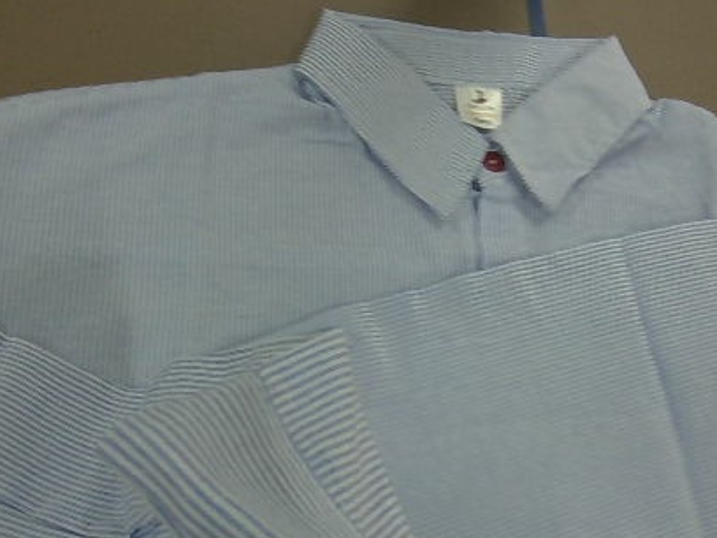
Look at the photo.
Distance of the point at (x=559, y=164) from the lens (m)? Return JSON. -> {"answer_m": 0.423}
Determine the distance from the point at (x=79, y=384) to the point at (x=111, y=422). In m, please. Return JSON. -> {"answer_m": 0.021}
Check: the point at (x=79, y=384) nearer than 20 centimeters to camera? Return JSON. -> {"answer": false}
